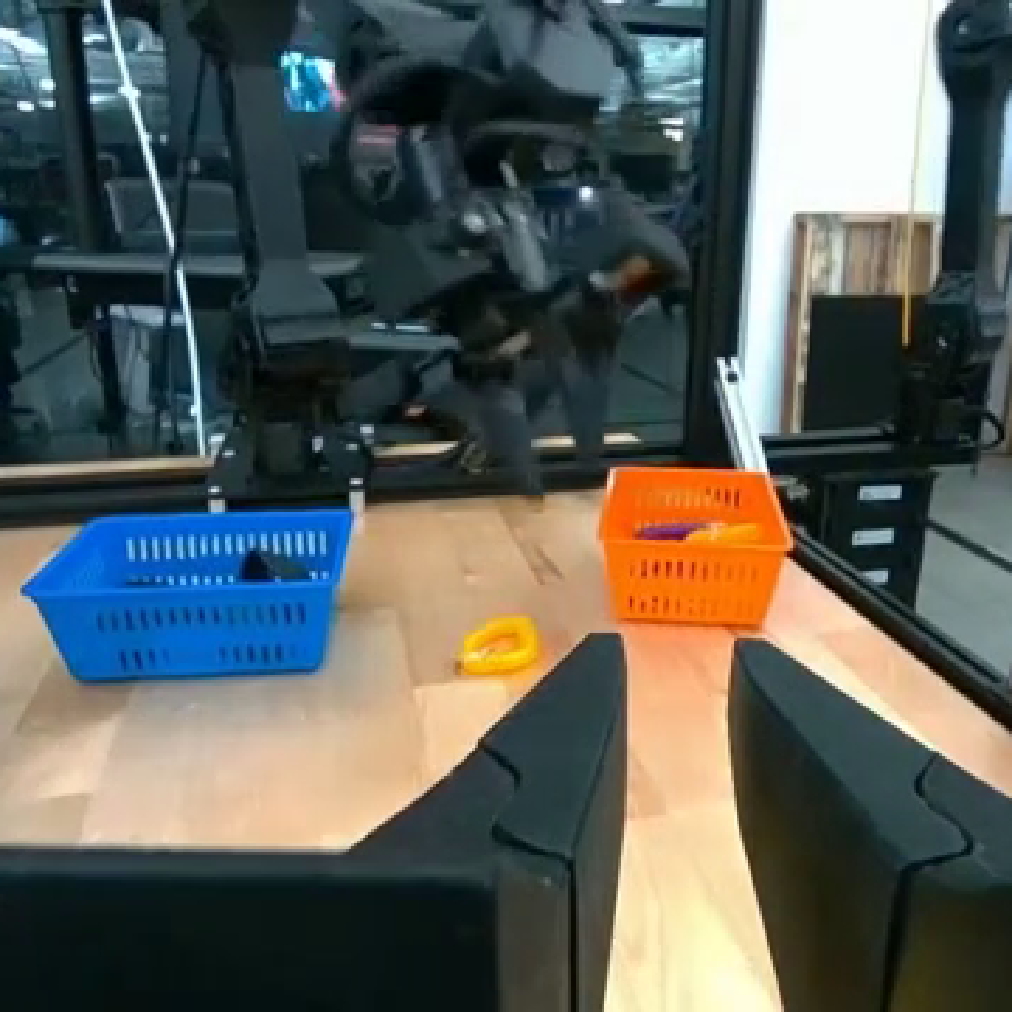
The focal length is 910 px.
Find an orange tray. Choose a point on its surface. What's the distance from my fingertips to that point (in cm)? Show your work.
Where the fingertips would meet: pixel (668, 673), depth ≈ 11.0 cm
Orange tray: pixel (678, 580), depth ≈ 53.0 cm
Ahead = object depth − fingertip depth = 53.0 − 11.0 = 42.0 cm
Right of the fingertips ≈ 4.5 cm
Down from the fingertips ≈ 1.9 cm
Total distance = √(ahead² + right² + down²) = √(42.0² + 4.5² + 1.9²) = 42.3 cm
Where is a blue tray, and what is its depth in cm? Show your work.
Position in the image: (147, 605)
Edge pixels: (35, 603), (336, 588)
Size in the image = √((336 − 35)² + (603 − 588)²) = 301 px
Real size ≈ 14.2 cm
Distance from the camera = focal length × real size ÷ size in the image = 910 × 14.2 ÷ 301 = 42.9 cm
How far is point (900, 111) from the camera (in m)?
2.59
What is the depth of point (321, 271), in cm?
66.8
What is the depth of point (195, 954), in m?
0.04
